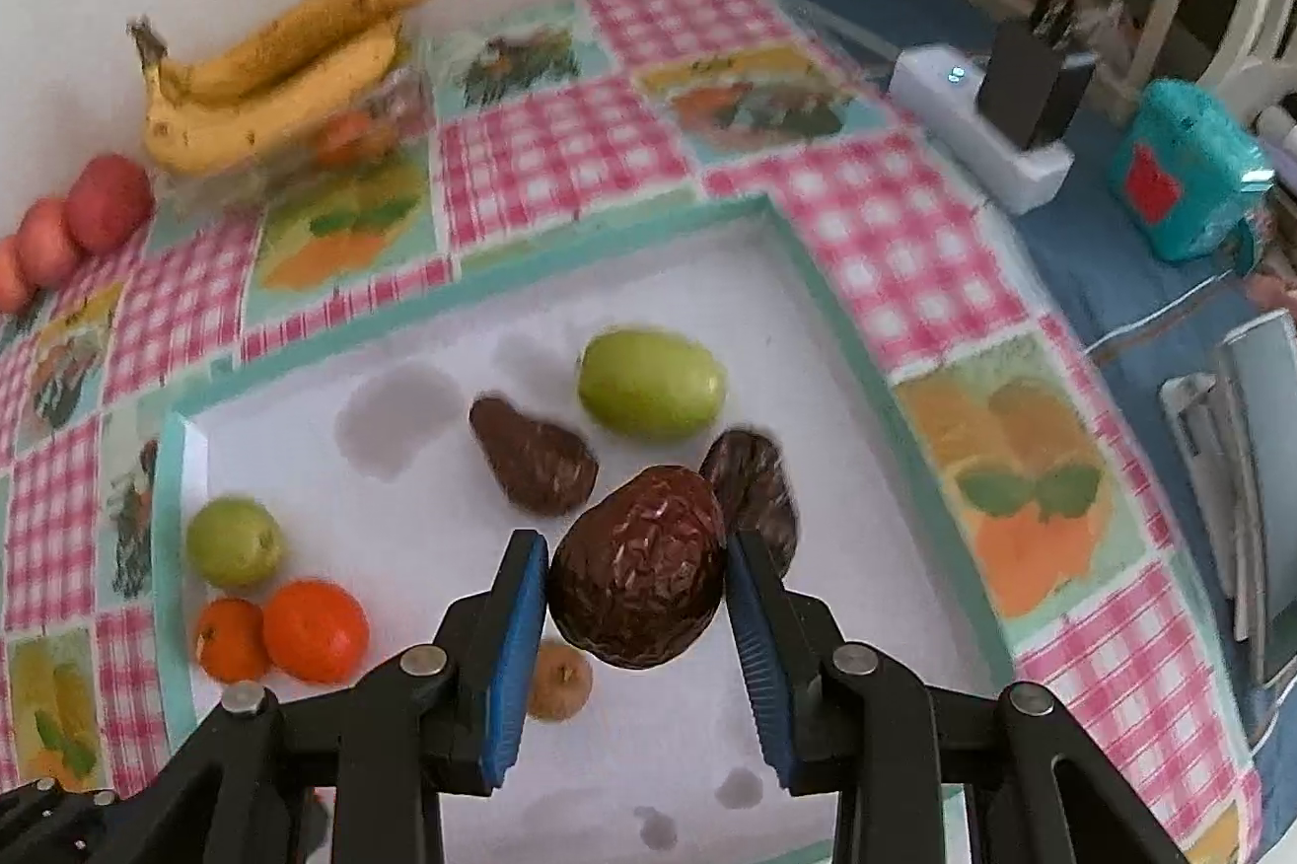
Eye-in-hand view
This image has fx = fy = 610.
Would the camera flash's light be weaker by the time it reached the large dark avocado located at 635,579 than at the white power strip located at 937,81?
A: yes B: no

B

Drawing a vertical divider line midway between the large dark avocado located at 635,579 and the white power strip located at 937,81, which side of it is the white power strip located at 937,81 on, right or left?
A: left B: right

B

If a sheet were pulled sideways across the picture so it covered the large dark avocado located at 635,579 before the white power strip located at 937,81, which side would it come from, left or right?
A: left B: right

A

